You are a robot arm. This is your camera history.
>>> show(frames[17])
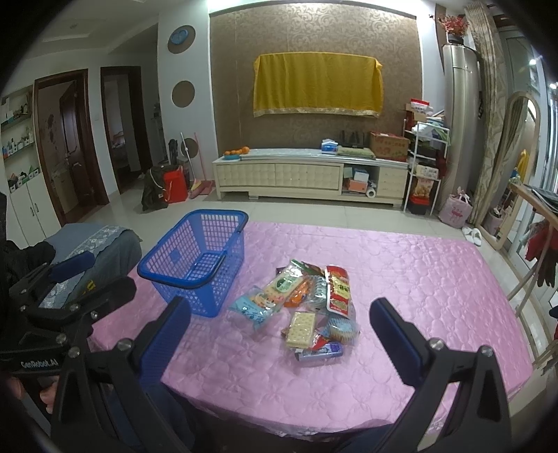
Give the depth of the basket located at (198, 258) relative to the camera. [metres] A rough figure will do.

approx. 0.59 meters

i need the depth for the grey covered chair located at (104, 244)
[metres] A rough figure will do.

approx. 0.68 meters

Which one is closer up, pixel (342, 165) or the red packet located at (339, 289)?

the red packet located at (339, 289)

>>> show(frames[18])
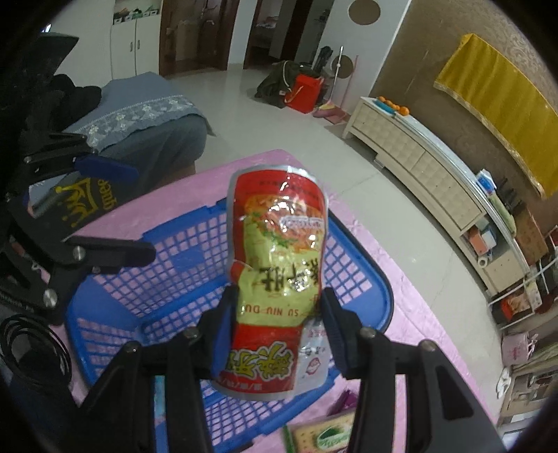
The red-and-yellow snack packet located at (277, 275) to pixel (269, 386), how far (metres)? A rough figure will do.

approx. 0.06 meters

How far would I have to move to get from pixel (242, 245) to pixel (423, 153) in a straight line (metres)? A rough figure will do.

approx. 1.43 meters

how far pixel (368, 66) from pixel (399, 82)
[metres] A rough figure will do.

approx. 0.29 meters

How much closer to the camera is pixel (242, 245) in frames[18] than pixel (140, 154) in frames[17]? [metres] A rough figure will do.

2.97 meters

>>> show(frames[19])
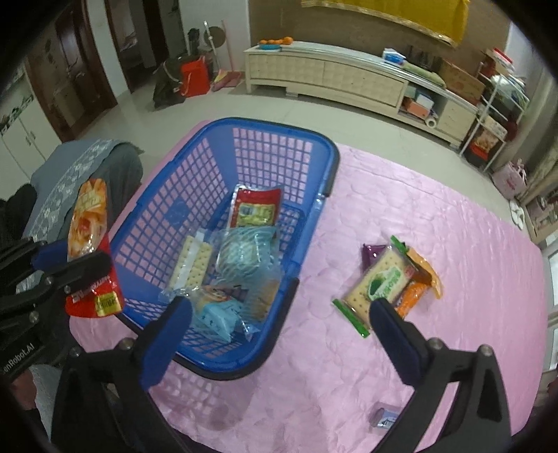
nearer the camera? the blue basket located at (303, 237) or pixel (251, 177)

the blue basket located at (303, 237)

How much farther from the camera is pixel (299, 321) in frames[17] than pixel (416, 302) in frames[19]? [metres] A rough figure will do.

0.12 meters

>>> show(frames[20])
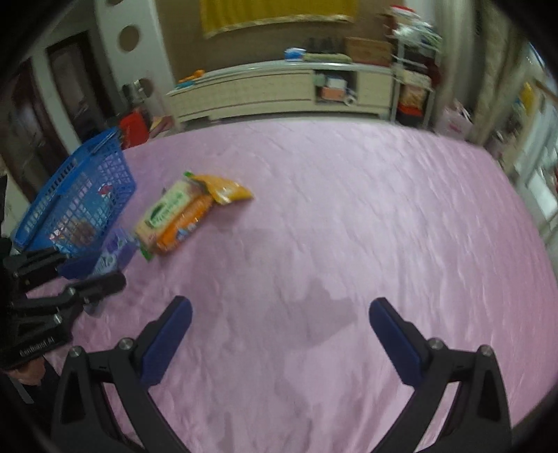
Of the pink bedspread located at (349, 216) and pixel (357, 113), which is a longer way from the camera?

pixel (357, 113)

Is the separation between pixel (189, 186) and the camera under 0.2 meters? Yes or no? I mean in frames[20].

no

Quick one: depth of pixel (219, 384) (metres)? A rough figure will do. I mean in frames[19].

approx. 0.21 meters

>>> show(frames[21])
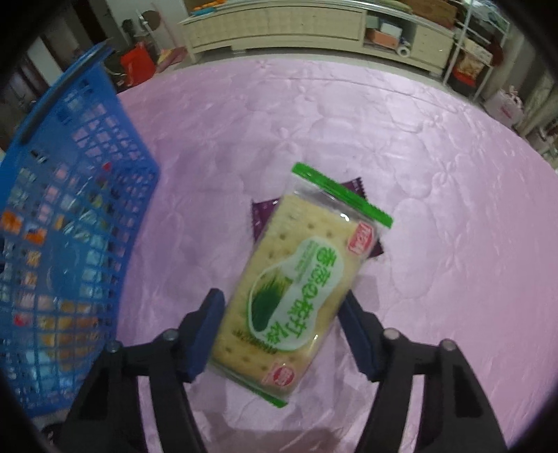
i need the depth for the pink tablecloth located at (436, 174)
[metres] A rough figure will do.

approx. 0.14 meters

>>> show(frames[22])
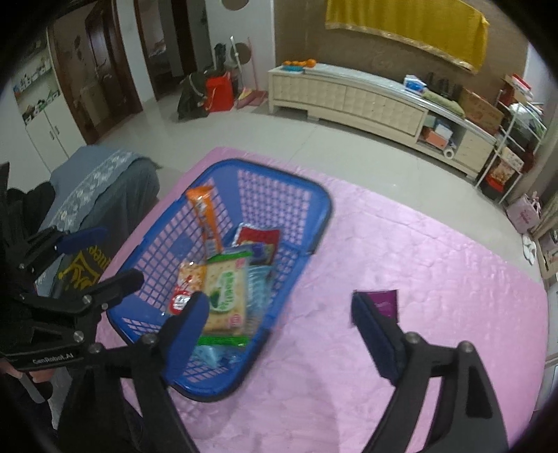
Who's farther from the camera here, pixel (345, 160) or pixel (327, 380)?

pixel (345, 160)

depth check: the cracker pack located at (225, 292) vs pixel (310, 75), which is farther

pixel (310, 75)

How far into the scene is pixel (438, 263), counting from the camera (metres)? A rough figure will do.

approx. 0.32 meters

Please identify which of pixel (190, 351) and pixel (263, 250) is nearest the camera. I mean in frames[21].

pixel (190, 351)

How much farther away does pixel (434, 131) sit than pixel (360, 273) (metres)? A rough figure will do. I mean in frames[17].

approx. 0.74 meters

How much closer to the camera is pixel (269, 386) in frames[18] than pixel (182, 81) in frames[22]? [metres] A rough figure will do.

2.42 meters

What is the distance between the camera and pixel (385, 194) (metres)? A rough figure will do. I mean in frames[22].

approx. 1.03 meters

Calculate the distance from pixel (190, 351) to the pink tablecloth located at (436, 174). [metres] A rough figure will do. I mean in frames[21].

approx. 0.21 meters

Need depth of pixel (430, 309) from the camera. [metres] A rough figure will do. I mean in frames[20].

approx. 0.17 meters

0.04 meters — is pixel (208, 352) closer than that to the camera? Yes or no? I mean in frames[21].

no

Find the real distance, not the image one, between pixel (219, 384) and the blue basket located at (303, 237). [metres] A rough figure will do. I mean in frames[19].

approx. 0.21 meters

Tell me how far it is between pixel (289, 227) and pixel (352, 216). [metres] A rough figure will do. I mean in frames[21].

approx. 0.04 meters

